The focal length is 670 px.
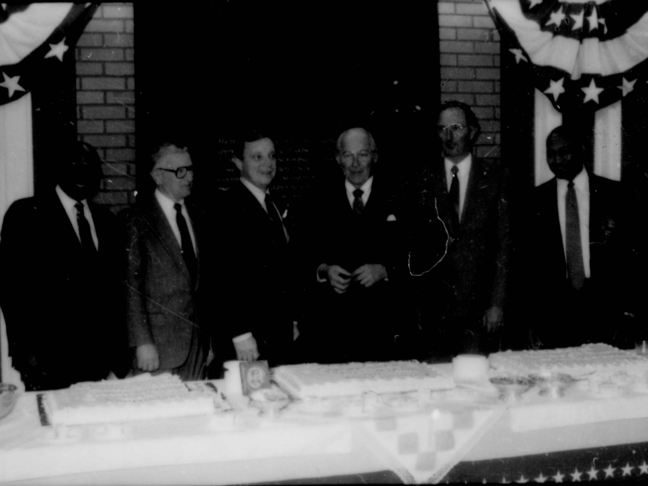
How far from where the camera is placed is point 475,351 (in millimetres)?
3411

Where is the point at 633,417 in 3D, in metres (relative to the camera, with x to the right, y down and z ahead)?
(0.89, 0.50, 1.92)

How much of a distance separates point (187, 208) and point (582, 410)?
183 centimetres

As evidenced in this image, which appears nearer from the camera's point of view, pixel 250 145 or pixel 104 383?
pixel 104 383

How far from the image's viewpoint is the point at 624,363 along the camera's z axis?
2178 mm

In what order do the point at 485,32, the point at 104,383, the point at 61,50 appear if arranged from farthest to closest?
the point at 485,32 > the point at 61,50 > the point at 104,383

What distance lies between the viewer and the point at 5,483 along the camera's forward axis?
1561 mm

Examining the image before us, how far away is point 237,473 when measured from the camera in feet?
5.60

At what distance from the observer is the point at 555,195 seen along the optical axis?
3.31m

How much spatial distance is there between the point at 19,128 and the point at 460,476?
2.91m

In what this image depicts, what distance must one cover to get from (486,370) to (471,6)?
260 cm

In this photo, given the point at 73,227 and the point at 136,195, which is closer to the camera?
the point at 73,227

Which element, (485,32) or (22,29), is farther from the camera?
(485,32)

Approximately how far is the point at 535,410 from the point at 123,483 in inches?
43.6

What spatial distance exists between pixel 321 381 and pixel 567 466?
788mm

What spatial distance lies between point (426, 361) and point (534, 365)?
3.65 ft

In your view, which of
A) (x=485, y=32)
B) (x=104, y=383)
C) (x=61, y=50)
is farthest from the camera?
(x=485, y=32)

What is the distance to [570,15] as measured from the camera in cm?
376

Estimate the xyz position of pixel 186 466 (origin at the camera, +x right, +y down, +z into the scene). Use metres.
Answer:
(-0.34, 0.56, 1.66)

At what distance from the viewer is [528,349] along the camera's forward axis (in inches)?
148

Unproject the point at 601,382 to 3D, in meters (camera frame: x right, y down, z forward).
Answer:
(0.85, 0.42, 2.03)

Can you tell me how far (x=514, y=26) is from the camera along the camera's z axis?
3771mm

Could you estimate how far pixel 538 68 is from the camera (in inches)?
152
